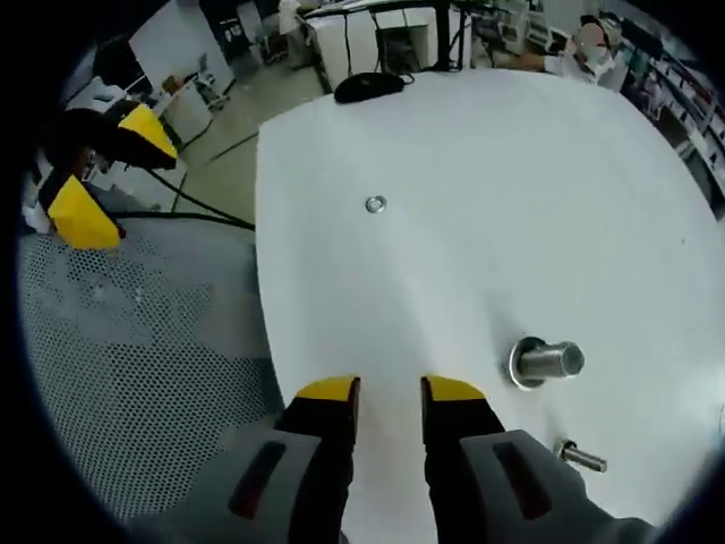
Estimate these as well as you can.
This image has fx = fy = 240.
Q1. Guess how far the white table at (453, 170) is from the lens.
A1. 22.2 cm

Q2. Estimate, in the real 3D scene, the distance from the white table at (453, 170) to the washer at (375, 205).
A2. 9.1 cm

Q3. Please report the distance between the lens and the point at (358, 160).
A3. 24.5 cm

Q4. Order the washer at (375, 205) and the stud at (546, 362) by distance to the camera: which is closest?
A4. the stud

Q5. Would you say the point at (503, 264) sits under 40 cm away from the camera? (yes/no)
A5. yes

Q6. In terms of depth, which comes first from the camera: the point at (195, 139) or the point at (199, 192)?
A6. the point at (199, 192)

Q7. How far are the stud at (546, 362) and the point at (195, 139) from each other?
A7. 383.7 cm

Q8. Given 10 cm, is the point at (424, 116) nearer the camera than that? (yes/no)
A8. no

